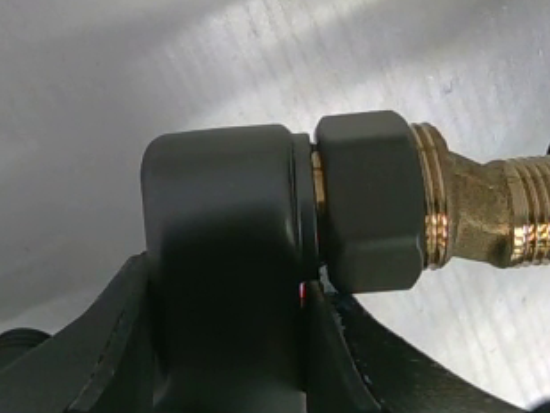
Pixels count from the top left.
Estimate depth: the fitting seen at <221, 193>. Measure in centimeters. Approx. 11.6 cm
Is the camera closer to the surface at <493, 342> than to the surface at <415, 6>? No
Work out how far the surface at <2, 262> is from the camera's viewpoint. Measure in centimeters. Approx. 18.6 cm
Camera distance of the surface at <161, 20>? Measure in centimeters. Approx. 15.7 cm
